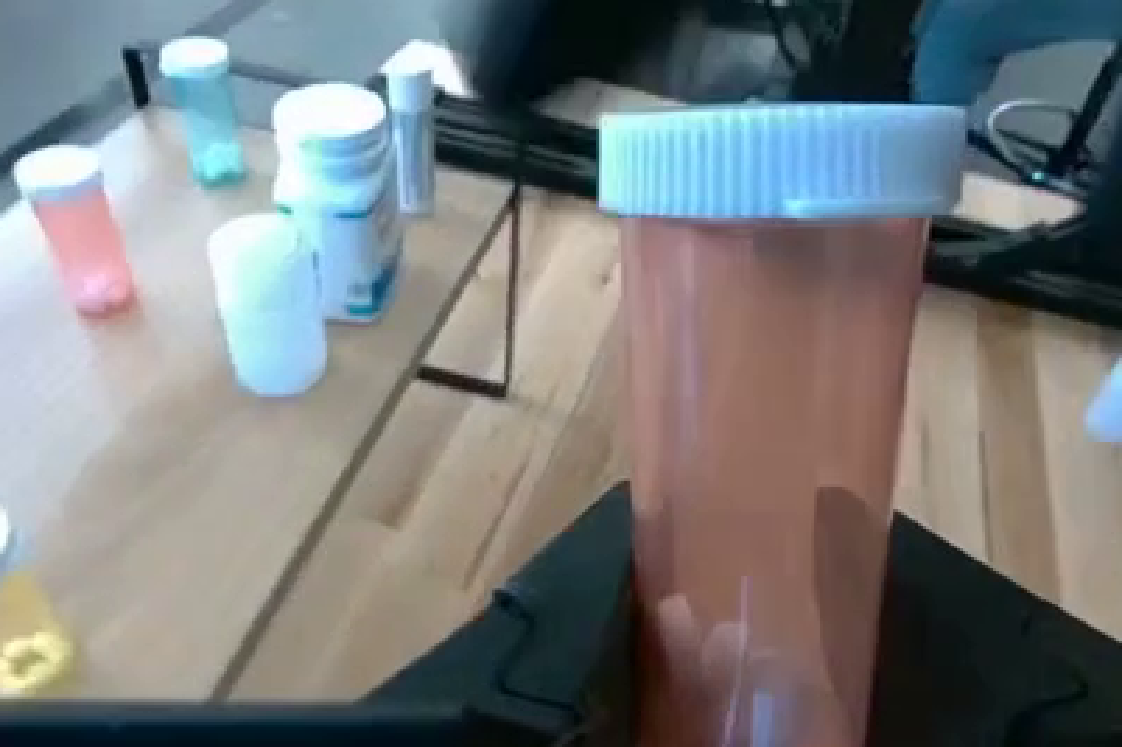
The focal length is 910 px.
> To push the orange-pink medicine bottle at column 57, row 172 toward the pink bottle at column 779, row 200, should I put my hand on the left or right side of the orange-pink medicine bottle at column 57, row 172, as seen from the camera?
left
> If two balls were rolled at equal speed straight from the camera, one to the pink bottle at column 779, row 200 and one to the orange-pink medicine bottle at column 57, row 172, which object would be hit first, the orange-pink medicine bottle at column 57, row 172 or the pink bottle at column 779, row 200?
the pink bottle
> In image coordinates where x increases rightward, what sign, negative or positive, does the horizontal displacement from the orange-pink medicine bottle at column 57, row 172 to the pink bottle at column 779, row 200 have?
positive
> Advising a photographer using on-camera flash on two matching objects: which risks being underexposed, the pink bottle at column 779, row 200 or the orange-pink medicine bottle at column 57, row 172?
the orange-pink medicine bottle
